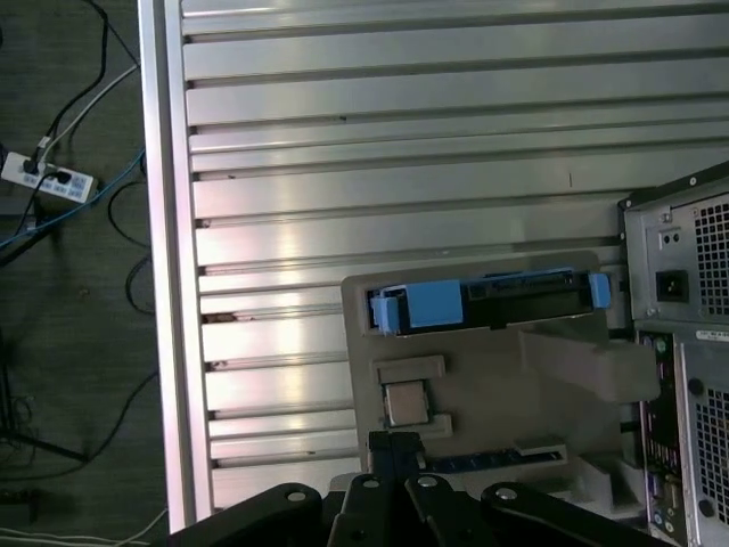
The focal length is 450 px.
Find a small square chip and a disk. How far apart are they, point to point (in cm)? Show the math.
Small square chip: at (404, 401), depth ≈ 35.9 cm
Disk: at (490, 301), depth ≈ 22.4 cm
Gap across the image ≈ 9.1 cm
Depth gap = 35.9 - 22.4 = 13.5 cm
Distance = √(gap across the image² + depth gap²) = √(9.1² + 13.5²) = 16.3 cm
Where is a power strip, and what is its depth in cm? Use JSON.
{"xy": [47, 185], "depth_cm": 118.6}
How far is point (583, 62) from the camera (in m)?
0.399
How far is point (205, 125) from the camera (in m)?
0.385
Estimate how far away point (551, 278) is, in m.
0.228
